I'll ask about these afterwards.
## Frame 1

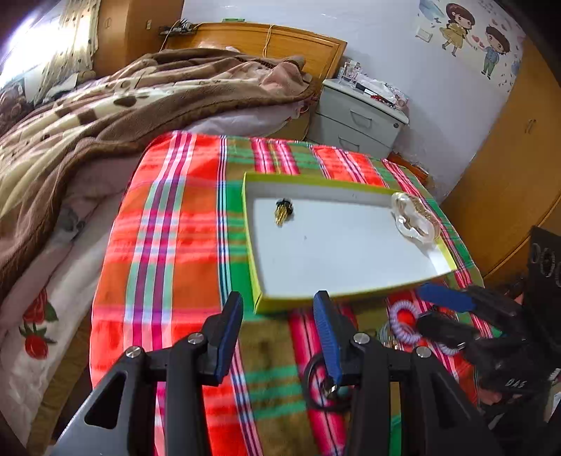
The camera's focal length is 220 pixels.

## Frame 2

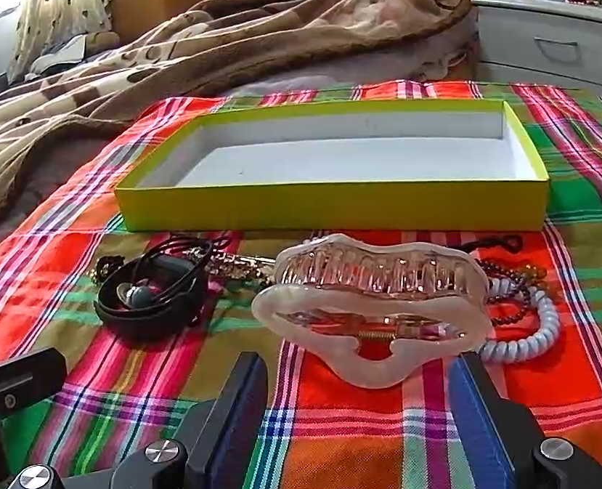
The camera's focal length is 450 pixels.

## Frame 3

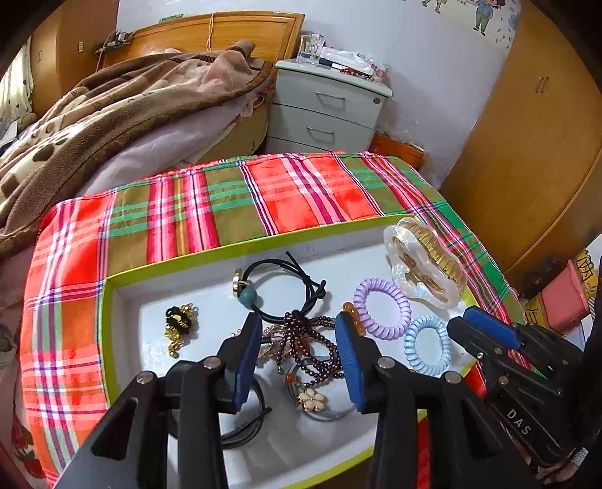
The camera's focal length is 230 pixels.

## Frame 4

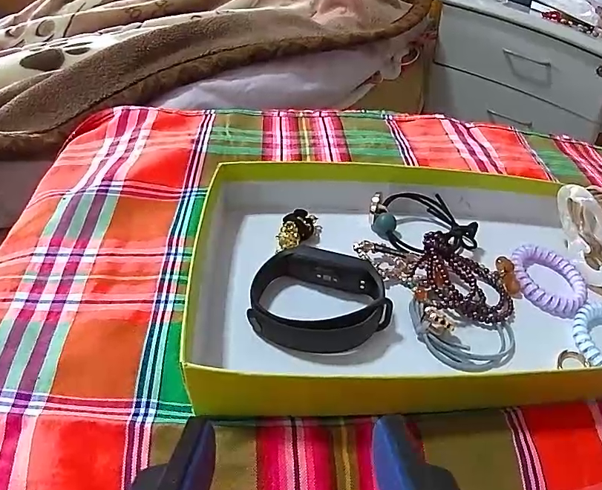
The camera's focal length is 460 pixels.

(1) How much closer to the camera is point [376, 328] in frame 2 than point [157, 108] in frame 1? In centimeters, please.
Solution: 17.8 cm.
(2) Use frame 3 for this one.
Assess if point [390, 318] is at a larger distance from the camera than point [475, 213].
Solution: No.
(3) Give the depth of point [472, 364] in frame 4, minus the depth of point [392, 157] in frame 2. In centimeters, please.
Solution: -13.6 cm.
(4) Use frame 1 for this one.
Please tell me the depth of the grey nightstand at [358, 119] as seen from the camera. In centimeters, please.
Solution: 77.6 cm.
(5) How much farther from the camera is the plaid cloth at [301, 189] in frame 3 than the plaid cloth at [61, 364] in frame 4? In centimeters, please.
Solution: 5.8 cm.
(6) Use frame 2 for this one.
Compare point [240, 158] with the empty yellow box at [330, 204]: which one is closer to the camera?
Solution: The empty yellow box at [330, 204].
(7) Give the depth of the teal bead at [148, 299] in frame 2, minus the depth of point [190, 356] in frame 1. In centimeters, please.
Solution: 15.4 cm.
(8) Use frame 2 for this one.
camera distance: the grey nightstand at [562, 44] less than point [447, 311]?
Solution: No.
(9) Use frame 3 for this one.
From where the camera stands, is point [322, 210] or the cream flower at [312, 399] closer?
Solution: The cream flower at [312, 399].
